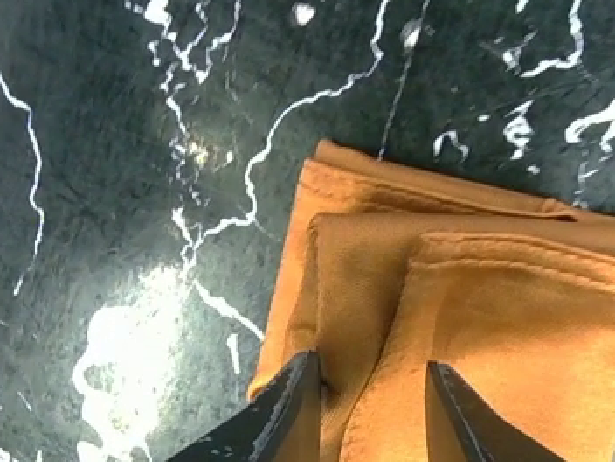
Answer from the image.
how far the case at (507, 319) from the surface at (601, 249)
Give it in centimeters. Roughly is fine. 3
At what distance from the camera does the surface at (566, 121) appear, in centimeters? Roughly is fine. 17
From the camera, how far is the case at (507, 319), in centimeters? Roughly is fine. 16
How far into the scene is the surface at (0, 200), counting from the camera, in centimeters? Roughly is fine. 19
